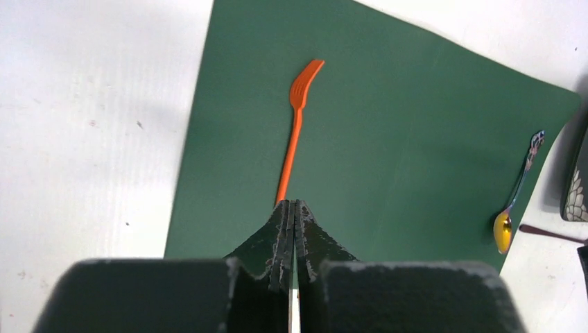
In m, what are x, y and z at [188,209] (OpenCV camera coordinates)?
(-0.107, 0.038, 0.292)

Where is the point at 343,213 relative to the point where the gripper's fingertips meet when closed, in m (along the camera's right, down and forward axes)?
(0.052, 0.030, 0.188)

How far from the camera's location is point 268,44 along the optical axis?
281mm

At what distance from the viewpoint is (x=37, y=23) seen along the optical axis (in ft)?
0.766

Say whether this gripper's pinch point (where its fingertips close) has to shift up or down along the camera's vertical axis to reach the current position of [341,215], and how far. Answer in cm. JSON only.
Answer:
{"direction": "down", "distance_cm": 3.2}

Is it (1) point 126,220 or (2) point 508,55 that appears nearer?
(1) point 126,220

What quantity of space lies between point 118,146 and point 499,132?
16.72 inches

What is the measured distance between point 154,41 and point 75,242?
195 mm

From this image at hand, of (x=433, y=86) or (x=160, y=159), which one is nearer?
(x=160, y=159)

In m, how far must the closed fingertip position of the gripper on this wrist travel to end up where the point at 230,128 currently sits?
0.161

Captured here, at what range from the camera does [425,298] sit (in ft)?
0.102

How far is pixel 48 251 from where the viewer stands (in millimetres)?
268

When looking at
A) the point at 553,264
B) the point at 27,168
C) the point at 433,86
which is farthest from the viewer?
the point at 553,264

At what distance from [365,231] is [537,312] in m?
0.349

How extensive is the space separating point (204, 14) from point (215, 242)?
0.215 m

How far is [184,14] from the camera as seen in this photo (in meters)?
0.258

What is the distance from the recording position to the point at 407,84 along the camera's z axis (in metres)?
0.326

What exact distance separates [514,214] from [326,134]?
0.971ft

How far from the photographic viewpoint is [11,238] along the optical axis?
258 millimetres

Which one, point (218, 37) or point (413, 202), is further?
point (413, 202)

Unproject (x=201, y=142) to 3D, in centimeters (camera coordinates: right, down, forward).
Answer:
(-9.1, -2.6, 28.2)

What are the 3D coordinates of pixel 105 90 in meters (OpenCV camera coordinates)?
(-0.165, -0.068, 0.254)

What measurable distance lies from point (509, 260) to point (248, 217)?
379 millimetres

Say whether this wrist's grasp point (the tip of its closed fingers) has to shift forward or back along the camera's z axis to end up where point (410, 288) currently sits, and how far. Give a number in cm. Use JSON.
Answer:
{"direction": "back", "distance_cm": 11.8}

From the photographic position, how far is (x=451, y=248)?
0.389 metres

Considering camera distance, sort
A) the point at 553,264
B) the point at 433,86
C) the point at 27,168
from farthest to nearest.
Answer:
the point at 553,264 > the point at 433,86 > the point at 27,168

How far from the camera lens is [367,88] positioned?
0.315 m
